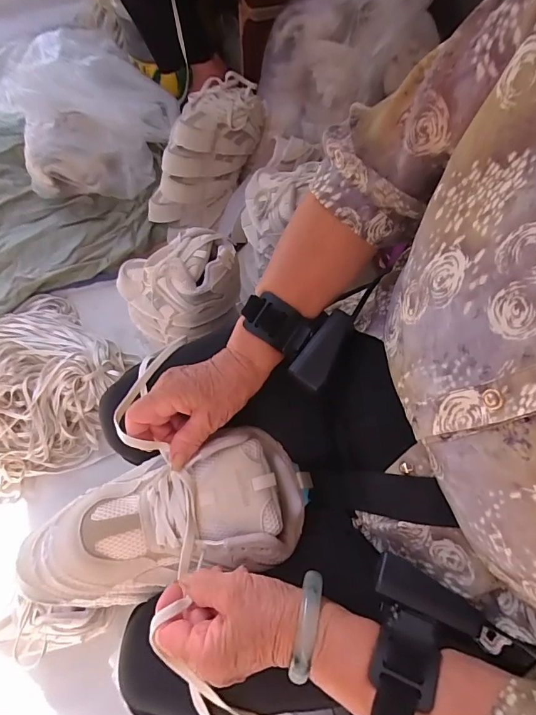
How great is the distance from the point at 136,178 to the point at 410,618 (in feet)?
3.42

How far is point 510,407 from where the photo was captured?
0.631 ft

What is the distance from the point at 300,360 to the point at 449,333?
0.13m

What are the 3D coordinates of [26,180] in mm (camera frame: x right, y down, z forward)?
(-603, -443, 1030)

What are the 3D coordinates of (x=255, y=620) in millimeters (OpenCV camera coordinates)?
(-8, 171, 263)

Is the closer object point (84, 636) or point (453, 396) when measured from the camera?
point (453, 396)

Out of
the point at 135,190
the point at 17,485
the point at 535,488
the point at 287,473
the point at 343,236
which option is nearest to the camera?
the point at 535,488

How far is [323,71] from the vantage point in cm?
81.8

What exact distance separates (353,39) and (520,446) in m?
0.90

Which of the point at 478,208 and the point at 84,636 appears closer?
the point at 478,208

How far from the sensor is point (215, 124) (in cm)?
79.3

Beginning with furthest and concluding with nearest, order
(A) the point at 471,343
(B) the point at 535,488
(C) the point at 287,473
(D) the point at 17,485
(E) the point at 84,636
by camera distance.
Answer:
(D) the point at 17,485
(E) the point at 84,636
(C) the point at 287,473
(A) the point at 471,343
(B) the point at 535,488

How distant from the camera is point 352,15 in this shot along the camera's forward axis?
2.644 feet

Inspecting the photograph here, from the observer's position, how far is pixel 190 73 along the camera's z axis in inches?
43.54

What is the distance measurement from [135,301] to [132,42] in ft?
2.74

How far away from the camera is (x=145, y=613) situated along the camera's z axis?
0.38 meters

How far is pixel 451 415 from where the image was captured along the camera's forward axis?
217 mm

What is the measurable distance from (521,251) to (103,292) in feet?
2.90

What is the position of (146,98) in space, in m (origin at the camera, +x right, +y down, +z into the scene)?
(-0.277, -0.589, 0.943)

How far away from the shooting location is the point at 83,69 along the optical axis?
90.6 centimetres

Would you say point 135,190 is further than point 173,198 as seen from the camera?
Yes

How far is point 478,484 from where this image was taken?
209 mm

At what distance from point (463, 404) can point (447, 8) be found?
964mm
